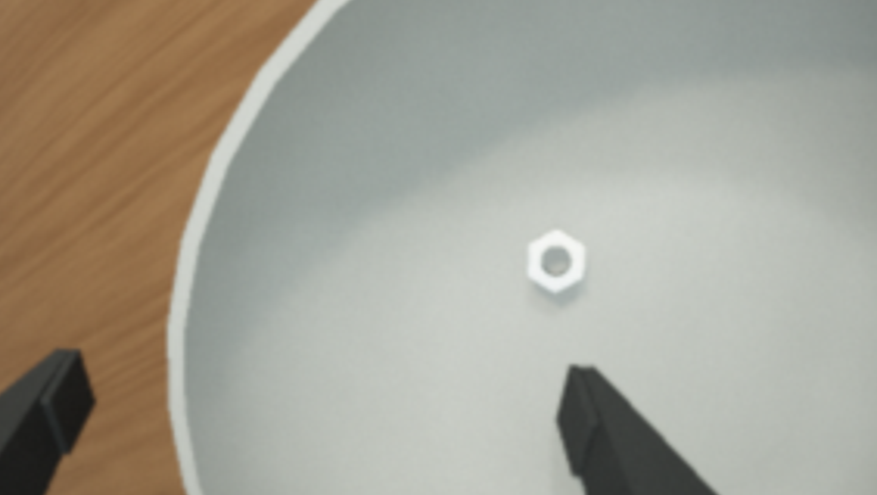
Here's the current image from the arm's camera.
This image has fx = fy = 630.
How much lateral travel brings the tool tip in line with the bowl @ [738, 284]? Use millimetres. Roughly 78 millimetres right.
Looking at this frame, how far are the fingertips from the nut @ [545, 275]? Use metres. approx 0.046 metres
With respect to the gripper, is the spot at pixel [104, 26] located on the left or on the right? Left, as far as I can tell.
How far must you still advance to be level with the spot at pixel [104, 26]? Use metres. 0.070 metres or so.
